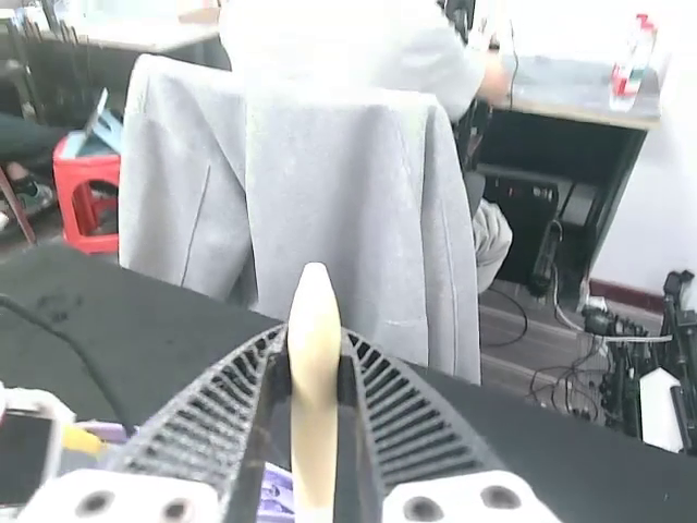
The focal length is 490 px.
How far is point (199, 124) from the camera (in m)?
0.744
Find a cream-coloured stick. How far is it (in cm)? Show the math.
Position in the image: (314, 316)
Opposite edges: (292, 392), (337, 392)
Span in pixels = 337 - 292 = 45 px
Physical span: about 1.2 cm
Distance = focal length * physical span / span in pixels = 490 * 1.2 / 45 = 13.1 cm
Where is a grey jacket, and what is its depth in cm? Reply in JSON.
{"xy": [306, 196], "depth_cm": 70.1}
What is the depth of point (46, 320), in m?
0.583
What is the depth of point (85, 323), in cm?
58.0
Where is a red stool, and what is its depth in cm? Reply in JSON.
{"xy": [86, 185], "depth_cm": 168.8}
